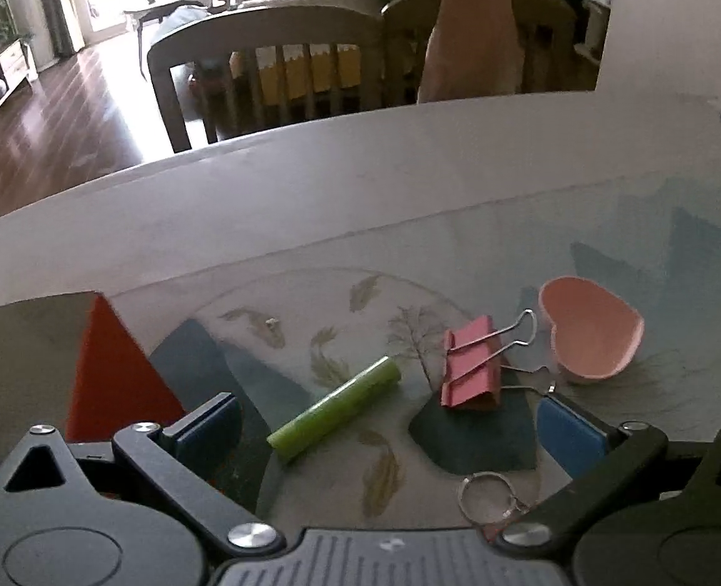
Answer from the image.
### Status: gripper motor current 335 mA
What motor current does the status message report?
The reported gripper motor current is 335 mA.

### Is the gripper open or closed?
Open

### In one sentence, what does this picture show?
A robot gripper is held over a table with several small objects on it, with wooden chairs and a wooden floor in the background.

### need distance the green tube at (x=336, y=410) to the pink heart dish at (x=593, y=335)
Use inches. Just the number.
6.2

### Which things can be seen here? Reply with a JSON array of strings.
["green cylinder", "pink binder clip", "pink heart-shaped dish", "metal ring", "red and grey angular object", "table", "wooden chairs", "gripper"]

